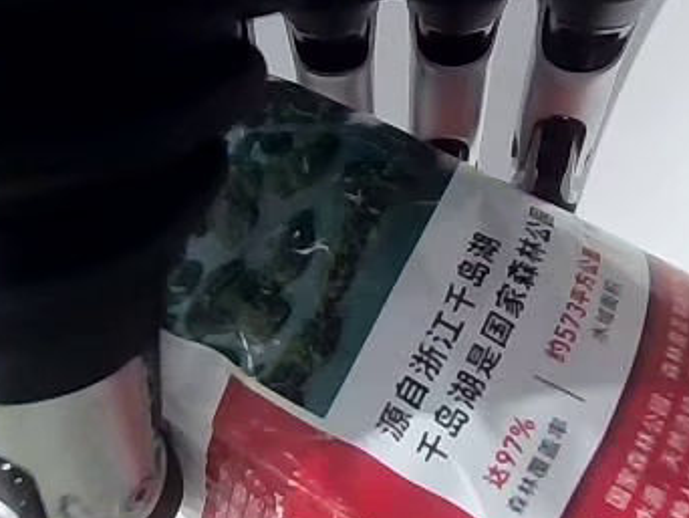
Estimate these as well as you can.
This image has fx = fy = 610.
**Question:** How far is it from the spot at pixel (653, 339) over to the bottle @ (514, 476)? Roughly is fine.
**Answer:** roughly 3 centimetres

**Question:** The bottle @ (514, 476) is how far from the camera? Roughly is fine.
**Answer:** roughly 8 centimetres

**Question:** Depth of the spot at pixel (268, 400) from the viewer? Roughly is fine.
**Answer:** roughly 9 centimetres

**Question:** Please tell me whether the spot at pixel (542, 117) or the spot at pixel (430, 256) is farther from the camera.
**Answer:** the spot at pixel (542, 117)

